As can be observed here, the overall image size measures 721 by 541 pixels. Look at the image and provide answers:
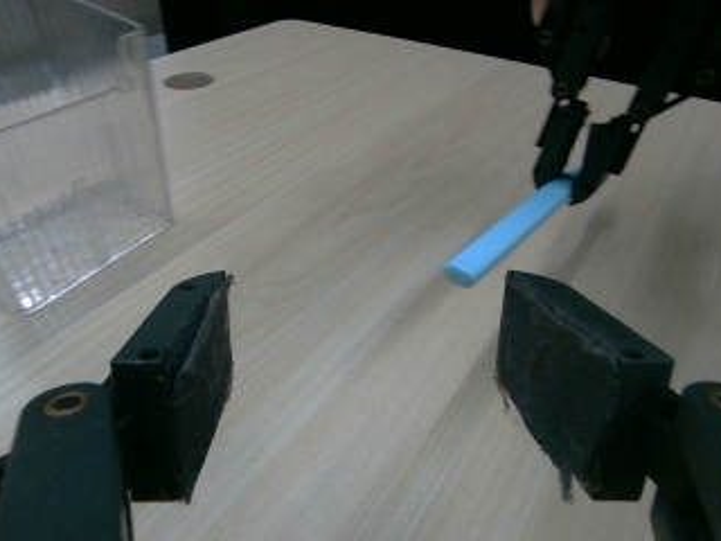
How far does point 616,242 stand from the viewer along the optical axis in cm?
28.5

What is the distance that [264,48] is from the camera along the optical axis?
547mm

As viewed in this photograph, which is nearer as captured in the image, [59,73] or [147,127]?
[147,127]

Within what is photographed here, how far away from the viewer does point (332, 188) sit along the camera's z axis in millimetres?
317

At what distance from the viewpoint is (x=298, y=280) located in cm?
24.6

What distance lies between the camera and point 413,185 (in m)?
0.323

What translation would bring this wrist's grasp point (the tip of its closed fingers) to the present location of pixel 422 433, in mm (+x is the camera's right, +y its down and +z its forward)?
(21, 53, 70)

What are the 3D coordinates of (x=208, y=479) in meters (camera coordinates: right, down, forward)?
(-0.052, 0.072, 0.164)

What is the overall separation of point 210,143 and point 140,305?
6.84 inches

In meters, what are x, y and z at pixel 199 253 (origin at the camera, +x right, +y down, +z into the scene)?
(-0.087, -0.009, 0.258)

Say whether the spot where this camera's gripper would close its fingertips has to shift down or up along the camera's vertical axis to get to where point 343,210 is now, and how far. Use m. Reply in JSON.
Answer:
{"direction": "up", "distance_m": 0.044}

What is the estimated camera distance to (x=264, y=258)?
0.846ft

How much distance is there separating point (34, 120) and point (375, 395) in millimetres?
174

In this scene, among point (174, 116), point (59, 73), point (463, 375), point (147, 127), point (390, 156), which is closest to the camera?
point (463, 375)

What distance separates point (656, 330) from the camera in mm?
234

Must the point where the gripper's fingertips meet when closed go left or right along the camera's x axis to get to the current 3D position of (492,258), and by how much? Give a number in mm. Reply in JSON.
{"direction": "right", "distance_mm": 44}

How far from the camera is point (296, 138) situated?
370mm

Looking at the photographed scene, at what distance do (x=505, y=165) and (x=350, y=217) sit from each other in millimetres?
129

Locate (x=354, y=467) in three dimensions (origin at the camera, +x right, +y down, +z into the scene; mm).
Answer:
(-2, 69, 171)

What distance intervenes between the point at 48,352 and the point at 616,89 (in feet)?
1.643

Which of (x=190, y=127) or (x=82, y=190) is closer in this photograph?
(x=82, y=190)

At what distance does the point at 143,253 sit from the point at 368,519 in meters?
0.178

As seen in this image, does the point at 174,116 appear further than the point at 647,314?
Yes

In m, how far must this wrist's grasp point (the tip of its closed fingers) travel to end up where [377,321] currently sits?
0.114

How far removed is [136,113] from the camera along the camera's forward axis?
0.226 meters

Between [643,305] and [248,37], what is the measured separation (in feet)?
1.711

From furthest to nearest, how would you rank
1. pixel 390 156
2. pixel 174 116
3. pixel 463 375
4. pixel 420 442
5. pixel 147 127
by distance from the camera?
pixel 174 116, pixel 390 156, pixel 147 127, pixel 463 375, pixel 420 442
